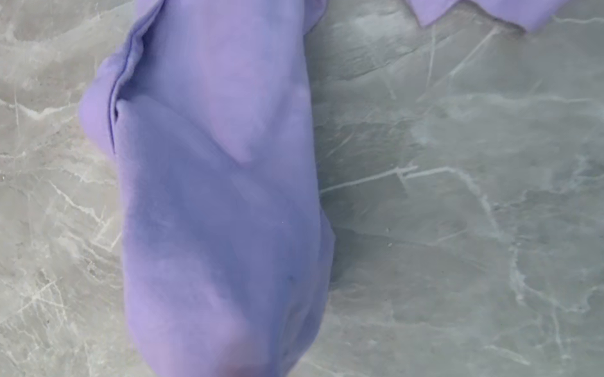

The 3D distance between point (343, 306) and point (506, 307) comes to 6.6 cm.
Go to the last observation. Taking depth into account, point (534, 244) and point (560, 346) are 3.7 cm apart.
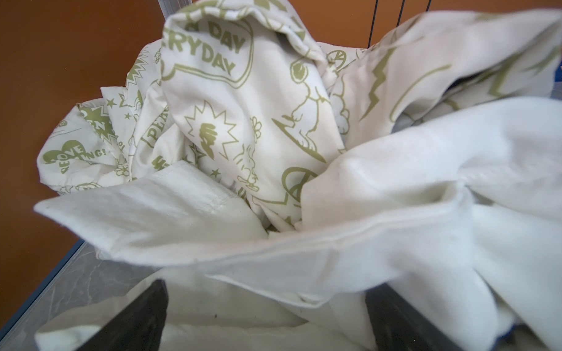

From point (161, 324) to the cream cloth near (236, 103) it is 10.2 cm.
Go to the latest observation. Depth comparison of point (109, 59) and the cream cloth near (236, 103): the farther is point (109, 59).
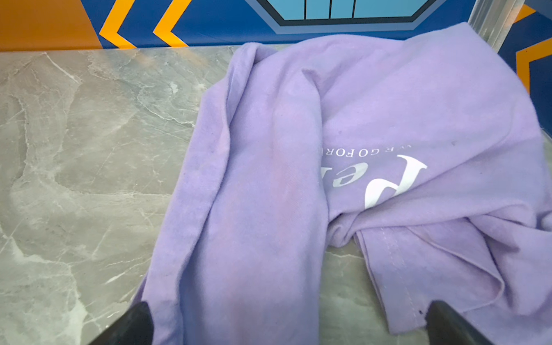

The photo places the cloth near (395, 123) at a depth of 22.6 cm.
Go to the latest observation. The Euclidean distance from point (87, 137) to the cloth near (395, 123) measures 29.2 cm.
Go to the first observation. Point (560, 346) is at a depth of 18.8 cm.
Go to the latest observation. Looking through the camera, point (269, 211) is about 18.1 cm away.
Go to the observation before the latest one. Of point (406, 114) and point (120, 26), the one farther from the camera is point (120, 26).
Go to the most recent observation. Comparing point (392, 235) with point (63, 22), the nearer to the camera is point (392, 235).
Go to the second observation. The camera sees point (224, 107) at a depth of 11.1 cm.
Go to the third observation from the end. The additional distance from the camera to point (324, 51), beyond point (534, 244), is 4.0 cm.
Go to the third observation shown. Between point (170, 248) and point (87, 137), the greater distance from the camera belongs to point (87, 137).
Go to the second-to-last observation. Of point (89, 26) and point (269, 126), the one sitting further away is point (89, 26).
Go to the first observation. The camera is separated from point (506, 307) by 19.4 cm.
